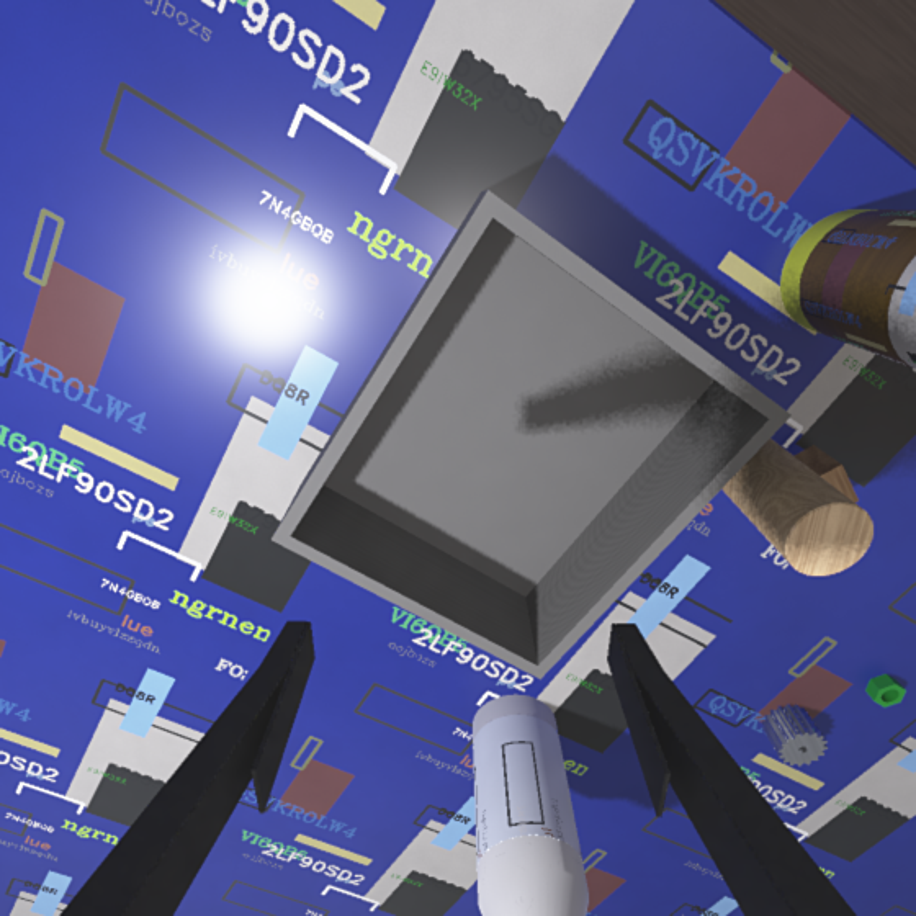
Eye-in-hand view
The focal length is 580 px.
- I wonder which is closer to the gripper fingertips, the bottle at column 524, row 813 or the cylinder.
- the cylinder
- Measure the gap from the fingertips to the gear.
- 298 millimeters
- hmm, the nut... left of my hand or right?
- right
- aim check on the bin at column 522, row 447, tolerance 10 millimeters
Yes or no?
- no
